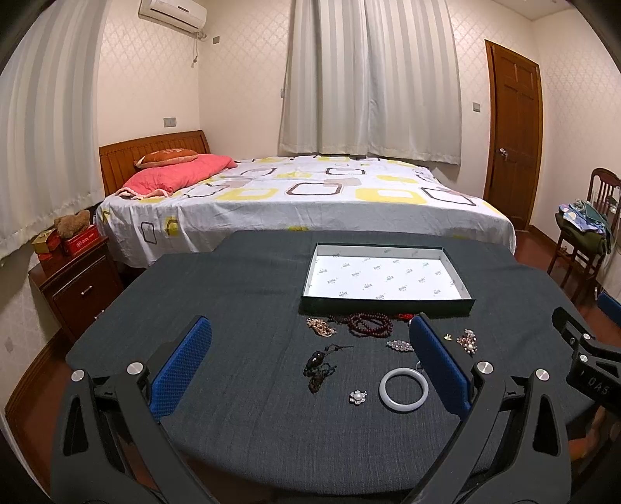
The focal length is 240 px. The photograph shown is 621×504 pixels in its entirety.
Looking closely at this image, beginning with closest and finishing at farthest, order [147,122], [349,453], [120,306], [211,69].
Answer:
1. [349,453]
2. [120,306]
3. [147,122]
4. [211,69]

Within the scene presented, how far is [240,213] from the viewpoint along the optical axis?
2.765 feet

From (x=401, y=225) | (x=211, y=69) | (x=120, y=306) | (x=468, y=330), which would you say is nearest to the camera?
(x=468, y=330)

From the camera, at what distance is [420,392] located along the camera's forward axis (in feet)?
0.850

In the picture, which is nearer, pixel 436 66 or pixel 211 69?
pixel 436 66

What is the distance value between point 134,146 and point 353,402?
1877 mm

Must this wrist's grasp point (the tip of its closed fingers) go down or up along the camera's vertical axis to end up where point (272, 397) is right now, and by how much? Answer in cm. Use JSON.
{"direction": "down", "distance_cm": 15.9}

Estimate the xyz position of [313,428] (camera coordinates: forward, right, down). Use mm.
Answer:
(229, 3, 214)

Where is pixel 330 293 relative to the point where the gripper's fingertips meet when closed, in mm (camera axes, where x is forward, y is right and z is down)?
(333, 38, 49)

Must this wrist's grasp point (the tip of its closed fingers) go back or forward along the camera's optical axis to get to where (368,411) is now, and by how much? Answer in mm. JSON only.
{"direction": "forward", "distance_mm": 114}

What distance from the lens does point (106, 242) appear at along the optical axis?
32.63 inches

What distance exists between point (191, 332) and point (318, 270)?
0.452 m

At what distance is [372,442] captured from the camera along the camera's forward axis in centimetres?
20.5

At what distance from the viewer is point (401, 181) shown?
1.104 m

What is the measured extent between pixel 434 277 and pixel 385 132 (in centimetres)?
172.5

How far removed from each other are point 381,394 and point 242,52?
8.662ft

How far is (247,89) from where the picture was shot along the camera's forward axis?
1.849 meters

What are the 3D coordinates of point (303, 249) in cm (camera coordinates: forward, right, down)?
(65.2, -1.9, -0.4)

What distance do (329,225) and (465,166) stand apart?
1.916 m

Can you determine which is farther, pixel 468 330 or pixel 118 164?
pixel 118 164

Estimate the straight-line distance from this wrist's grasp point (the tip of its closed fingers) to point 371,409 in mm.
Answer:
217

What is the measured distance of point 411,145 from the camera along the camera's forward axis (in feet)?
5.897

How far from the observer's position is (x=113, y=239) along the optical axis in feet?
3.128

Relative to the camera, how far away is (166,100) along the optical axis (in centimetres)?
149.4

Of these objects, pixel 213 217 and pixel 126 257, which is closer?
pixel 213 217

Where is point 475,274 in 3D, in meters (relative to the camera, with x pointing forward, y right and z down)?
(0.489, 0.408, 0.060)

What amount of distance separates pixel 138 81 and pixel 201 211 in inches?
57.69
